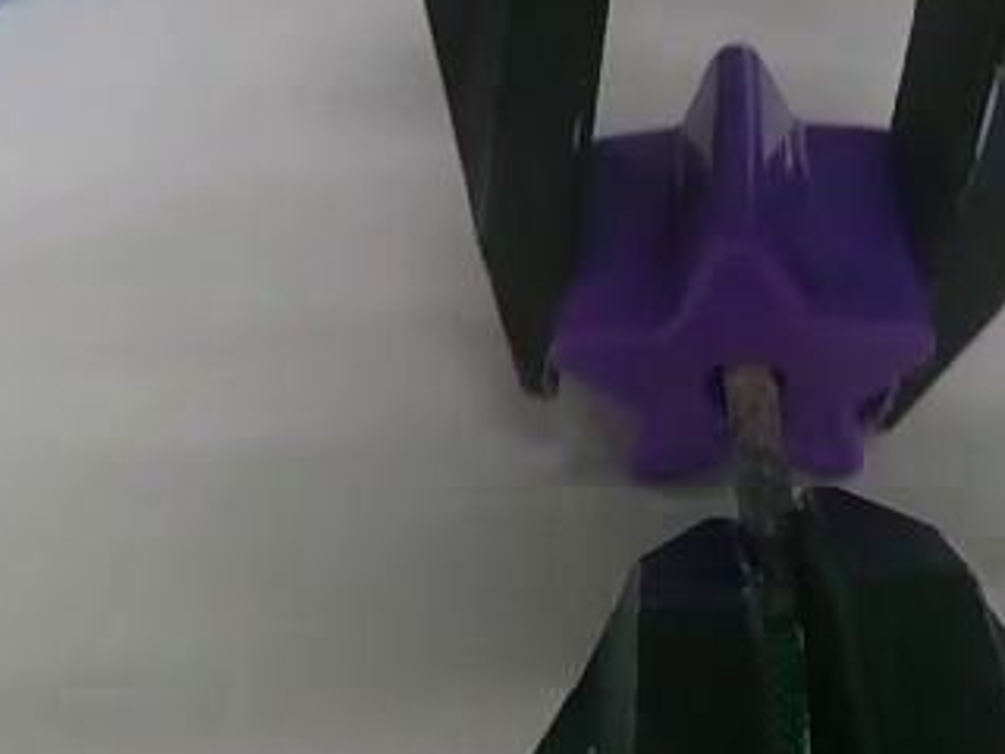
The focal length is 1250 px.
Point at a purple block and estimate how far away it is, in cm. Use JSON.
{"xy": [742, 230], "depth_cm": 9.9}
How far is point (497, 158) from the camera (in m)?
0.11
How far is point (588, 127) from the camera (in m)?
0.11
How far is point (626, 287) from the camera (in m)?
0.11
